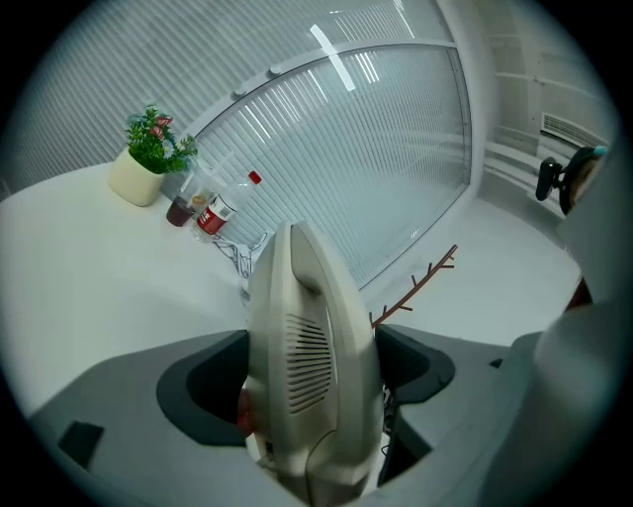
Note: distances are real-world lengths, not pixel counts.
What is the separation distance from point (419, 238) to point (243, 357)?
113.9 centimetres

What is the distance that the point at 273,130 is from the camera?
34.2 cm

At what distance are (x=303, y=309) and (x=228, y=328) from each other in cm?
24.6

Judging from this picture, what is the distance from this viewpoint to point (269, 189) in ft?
1.421

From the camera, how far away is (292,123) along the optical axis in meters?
0.348

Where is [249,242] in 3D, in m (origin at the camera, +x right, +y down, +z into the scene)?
(-0.233, -0.037, 0.493)

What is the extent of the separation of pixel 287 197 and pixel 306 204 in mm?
72

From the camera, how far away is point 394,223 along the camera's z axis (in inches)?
29.54

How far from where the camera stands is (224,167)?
13.60 inches

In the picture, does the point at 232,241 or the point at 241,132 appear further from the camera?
the point at 232,241

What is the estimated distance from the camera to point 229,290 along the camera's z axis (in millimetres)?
315

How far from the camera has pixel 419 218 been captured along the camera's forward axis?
0.830 m

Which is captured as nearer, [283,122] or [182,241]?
[182,241]

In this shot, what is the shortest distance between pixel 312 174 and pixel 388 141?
354 millimetres

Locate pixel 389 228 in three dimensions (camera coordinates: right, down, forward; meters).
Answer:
(0.391, -0.133, 0.755)

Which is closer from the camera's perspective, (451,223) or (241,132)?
(241,132)

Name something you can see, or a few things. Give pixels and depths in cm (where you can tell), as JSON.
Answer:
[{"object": "potted plant", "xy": [147, 159]}, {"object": "white table", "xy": [78, 278]}, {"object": "telephone", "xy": [310, 296]}, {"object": "red-capped bottle", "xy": [224, 206], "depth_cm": 30.8}]

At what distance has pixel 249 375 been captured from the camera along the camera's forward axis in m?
0.072
